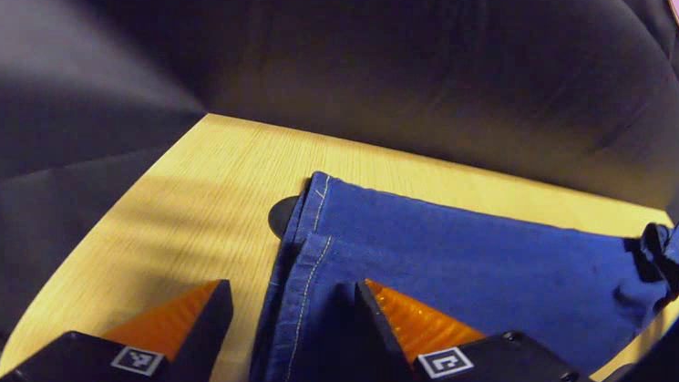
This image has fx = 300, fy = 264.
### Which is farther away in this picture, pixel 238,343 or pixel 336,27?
Between pixel 238,343 and pixel 336,27, the object deeper in the scene is pixel 336,27.

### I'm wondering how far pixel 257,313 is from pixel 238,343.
As the crow flies, pixel 238,343 to pixel 257,313 is 0.024 m.

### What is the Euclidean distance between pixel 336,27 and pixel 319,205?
The actual distance between pixel 336,27 and pixel 319,205 is close to 0.147 m.

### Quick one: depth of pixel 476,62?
The distance between the camera and pixel 476,62 comes out to 0.187 m.

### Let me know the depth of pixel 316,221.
In this image, the depth of pixel 316,221 is roughly 0.201 m.

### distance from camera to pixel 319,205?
Measured from the camera, pixel 319,205 is 0.214 m away.

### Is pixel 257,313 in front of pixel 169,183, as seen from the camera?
yep

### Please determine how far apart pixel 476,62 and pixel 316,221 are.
The real-world distance between pixel 476,62 and pixel 316,221 is approximately 0.182 m.

